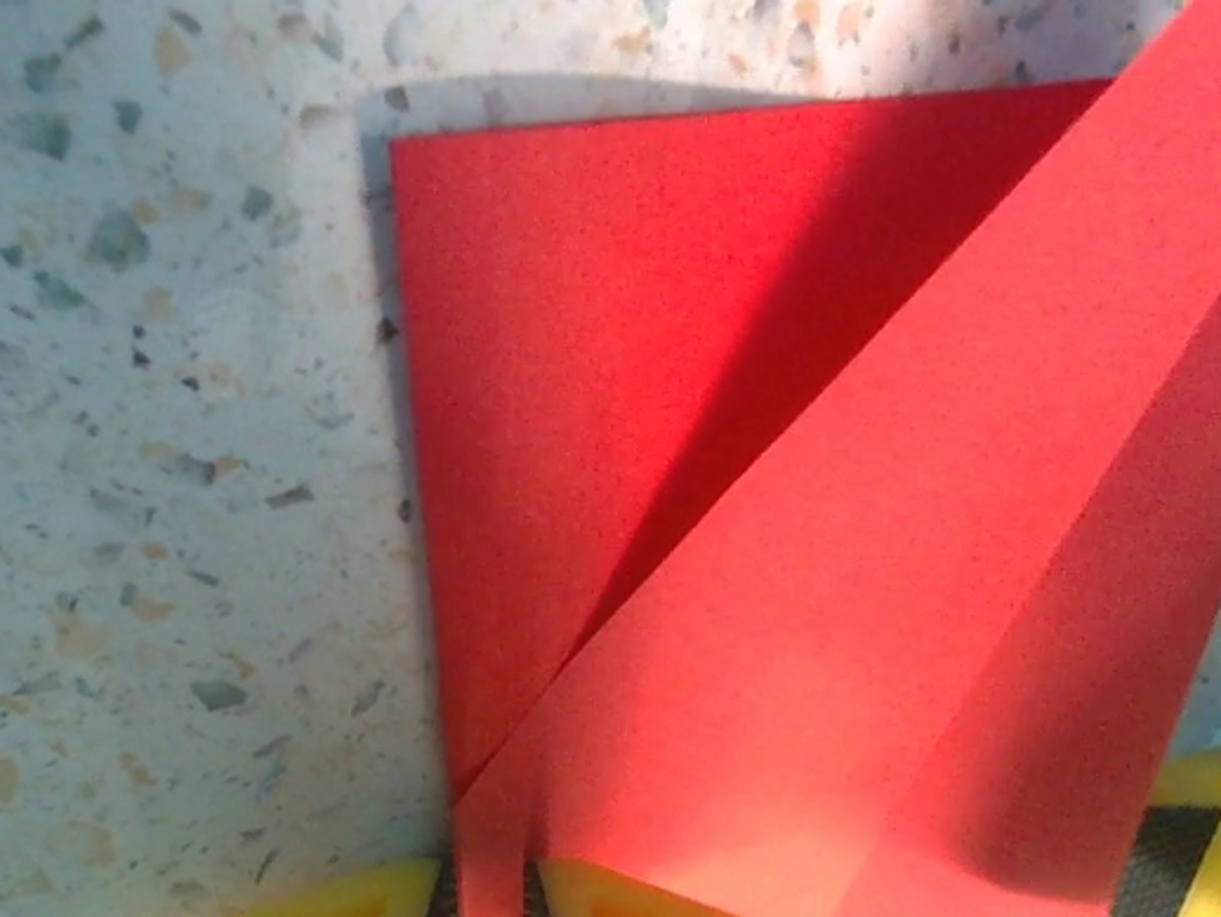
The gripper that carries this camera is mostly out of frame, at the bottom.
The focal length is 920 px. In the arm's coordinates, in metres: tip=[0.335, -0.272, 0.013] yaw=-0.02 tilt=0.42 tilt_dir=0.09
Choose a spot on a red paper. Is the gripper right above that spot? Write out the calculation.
Red paper: at (830, 531)
Where the gripper would land: (488, 901)
Error right in the image ~ 0.032 m
Error up in the image ~ 0.038 m
Image right, in the arm's axes = (cos(yaw), sin(yaw)) = (cos(-0.02), sin(-0.02)) = (1.000, -0.020)
Image up, in the arm's axes = (-sin(yaw), cos(yaw)) = (0.020, 1.000)
Move = error right * image right + error up * image up = 0.032 * (1.000, -0.020) + 0.038 * (0.020, 1.000) = (0.033, 0.037) m
Goal = tip + move = (0.335, -0.272) + (0.033, 0.037) = (0.368, -0.235) m
Distance to move = sqrt(0.033**2 + 0.037**2) = 0.050 m
Lined up (within 0.02 m)? 0.050 >= 0.02, so no
